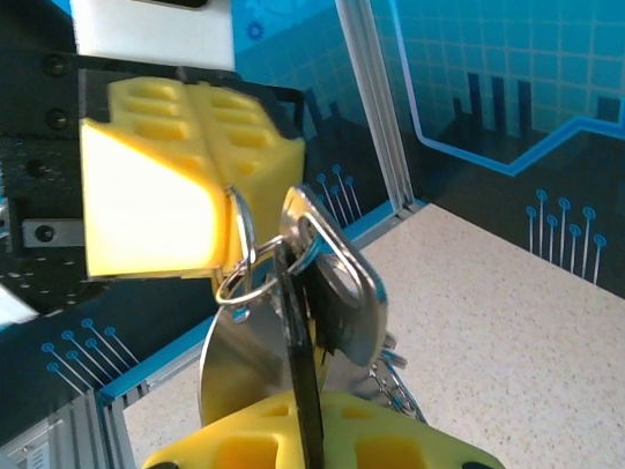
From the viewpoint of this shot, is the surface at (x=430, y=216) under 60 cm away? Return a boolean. False
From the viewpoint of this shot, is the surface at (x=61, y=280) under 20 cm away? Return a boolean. False
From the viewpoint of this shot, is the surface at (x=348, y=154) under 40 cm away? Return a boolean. False
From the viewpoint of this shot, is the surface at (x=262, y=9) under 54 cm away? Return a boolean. False
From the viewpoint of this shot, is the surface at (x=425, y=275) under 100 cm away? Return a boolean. True
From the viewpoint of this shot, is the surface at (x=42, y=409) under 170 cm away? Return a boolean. True
